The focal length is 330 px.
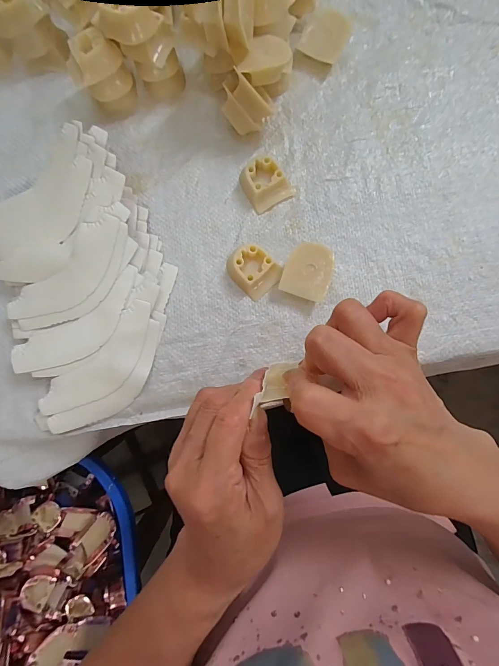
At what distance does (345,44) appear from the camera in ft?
1.02

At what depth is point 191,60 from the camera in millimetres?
319

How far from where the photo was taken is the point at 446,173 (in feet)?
0.98

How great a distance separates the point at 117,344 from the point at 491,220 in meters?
0.34

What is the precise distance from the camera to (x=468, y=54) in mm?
313

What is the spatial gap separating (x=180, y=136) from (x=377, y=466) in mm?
314

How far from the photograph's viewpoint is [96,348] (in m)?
0.27

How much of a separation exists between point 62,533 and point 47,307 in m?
0.29

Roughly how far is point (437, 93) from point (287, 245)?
206mm

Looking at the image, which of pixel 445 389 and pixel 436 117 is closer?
pixel 436 117

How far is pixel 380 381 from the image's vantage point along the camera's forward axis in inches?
6.23

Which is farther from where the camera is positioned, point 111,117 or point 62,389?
point 111,117

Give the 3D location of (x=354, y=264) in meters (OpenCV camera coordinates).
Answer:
(0.093, -0.061, 0.290)

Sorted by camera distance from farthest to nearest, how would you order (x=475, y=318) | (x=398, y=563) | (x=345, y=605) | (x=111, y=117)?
(x=111, y=117)
(x=475, y=318)
(x=398, y=563)
(x=345, y=605)

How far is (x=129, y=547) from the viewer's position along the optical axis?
0.35 metres

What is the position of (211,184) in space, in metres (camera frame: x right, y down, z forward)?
(-0.035, -0.136, 0.300)

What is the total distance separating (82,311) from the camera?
0.27 m

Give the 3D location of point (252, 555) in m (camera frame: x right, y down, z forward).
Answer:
(0.002, 0.120, 0.177)

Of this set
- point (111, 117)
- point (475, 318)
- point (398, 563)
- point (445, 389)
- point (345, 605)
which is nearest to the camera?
point (345, 605)

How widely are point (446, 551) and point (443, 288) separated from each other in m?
0.20

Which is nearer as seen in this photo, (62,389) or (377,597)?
(377,597)

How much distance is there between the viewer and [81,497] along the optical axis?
0.42 metres

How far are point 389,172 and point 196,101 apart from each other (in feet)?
0.63
